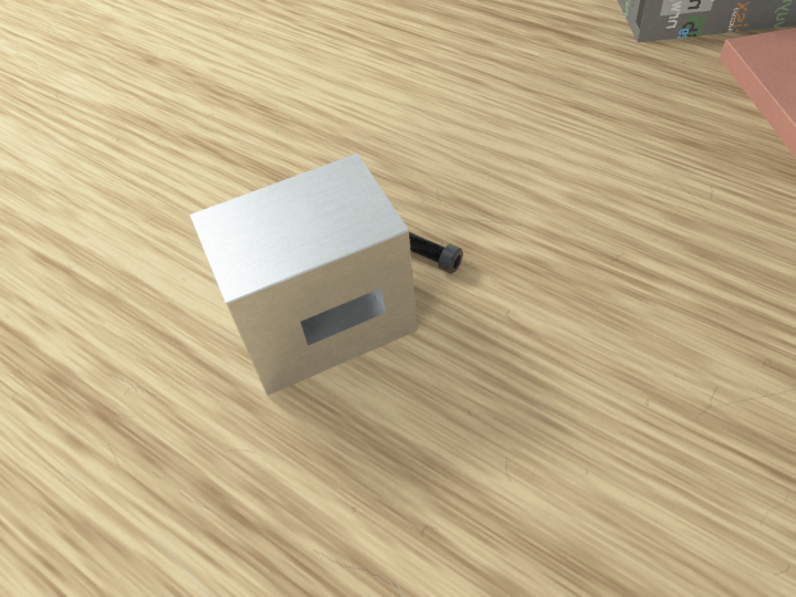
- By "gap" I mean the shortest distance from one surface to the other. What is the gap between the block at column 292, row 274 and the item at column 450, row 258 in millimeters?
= 11
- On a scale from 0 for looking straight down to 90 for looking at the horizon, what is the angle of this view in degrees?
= 38
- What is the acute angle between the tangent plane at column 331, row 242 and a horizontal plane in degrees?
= 0
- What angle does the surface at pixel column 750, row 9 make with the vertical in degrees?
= 0
